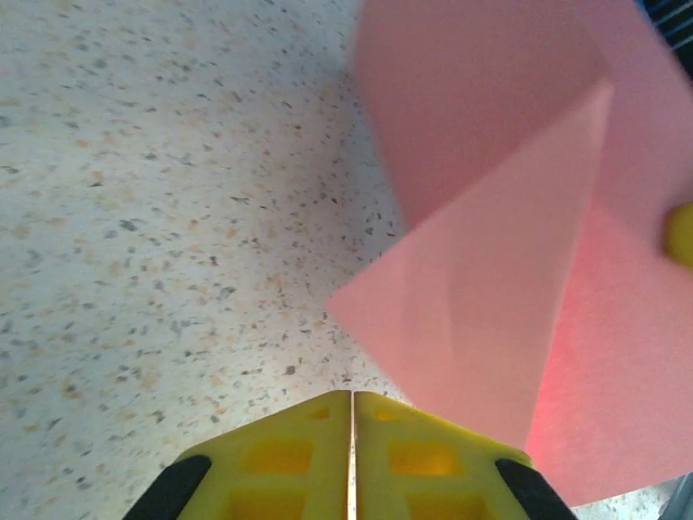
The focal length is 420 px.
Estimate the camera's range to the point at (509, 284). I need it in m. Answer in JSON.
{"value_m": 0.127}

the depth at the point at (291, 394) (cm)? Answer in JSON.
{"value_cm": 15.3}

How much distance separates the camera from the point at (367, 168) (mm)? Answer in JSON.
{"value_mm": 198}

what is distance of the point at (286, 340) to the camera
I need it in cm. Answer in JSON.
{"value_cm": 15.7}

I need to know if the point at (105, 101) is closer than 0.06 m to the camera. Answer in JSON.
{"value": false}

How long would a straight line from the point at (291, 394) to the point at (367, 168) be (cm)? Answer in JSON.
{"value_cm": 10.7}

